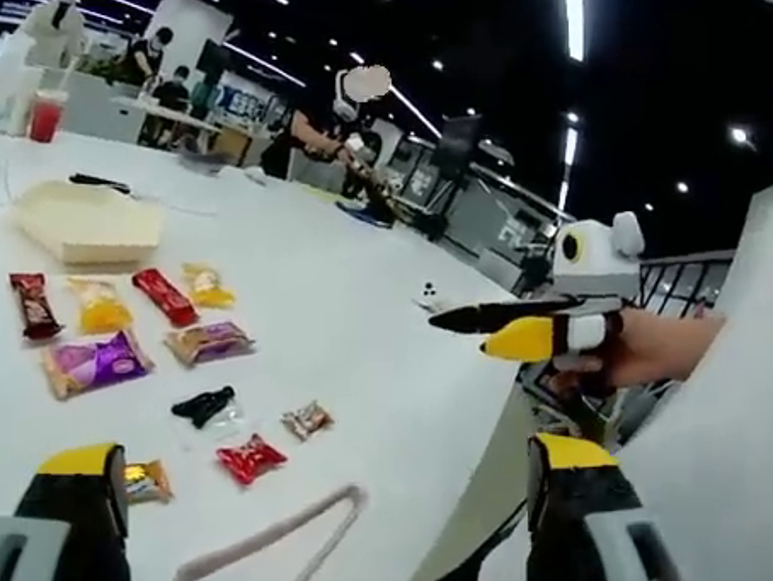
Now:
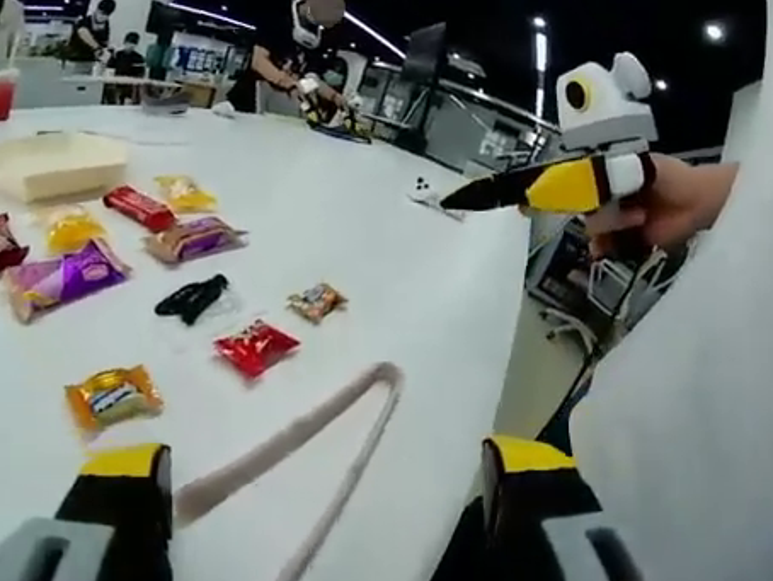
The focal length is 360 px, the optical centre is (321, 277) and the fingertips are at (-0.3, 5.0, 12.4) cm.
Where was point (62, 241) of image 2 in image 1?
[93, 321]
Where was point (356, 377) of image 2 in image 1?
[328, 494]
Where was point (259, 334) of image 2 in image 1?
[255, 451]
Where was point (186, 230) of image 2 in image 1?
[205, 335]
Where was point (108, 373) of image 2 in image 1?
[133, 467]
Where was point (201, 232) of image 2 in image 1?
[218, 339]
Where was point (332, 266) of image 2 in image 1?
[327, 377]
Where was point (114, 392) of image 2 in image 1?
[137, 483]
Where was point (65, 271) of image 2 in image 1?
[98, 362]
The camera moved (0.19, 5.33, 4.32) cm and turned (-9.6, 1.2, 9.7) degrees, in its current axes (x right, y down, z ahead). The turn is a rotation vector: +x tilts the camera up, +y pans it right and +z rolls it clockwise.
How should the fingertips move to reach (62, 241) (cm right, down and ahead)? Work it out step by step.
Same point in image 1: (93, 321)
Lens distortion: too large to triangulate
Depth by eye ≈ 21.5 cm
Right of the camera ≈ -19.2 cm
Down from the camera ≈ -2.7 cm
From the fingertips = (right, down, depth) − fingertips = (-19.2, -2.7, 21.5) − (-0.3, 5.0, 12.4) = (-18.9, -7.7, 9.1) cm
Is that point where the fingertips would close? no
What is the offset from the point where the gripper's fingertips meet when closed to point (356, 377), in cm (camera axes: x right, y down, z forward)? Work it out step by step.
Same point in image 1: (328, 494)
Lens distortion: too large to triangulate
Depth by eye ≈ 20.5 cm
Right of the camera ≈ 2.1 cm
Down from the camera ≈ 5.9 cm
From the fingertips = (right, down, depth) − fingertips = (2.1, 5.9, 20.5) − (-0.3, 5.0, 12.4) = (2.4, 0.9, 8.1) cm
Is that point where the fingertips would close? no
